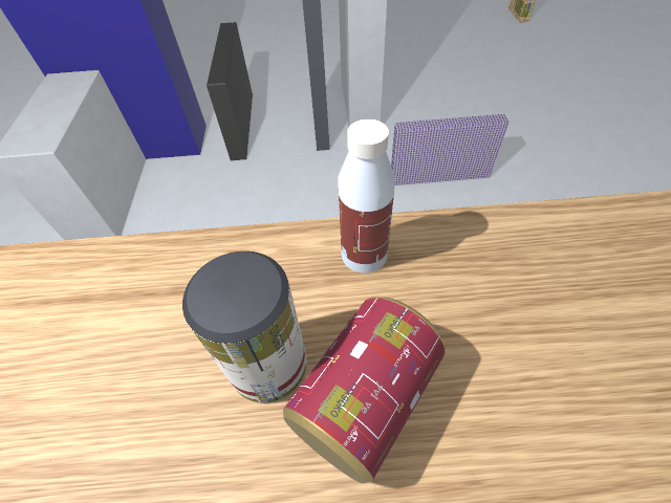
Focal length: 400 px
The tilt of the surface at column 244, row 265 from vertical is 90°.
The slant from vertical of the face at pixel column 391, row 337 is 85°.
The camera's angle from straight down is 37°.
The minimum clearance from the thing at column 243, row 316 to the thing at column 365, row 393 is 1.3 cm.
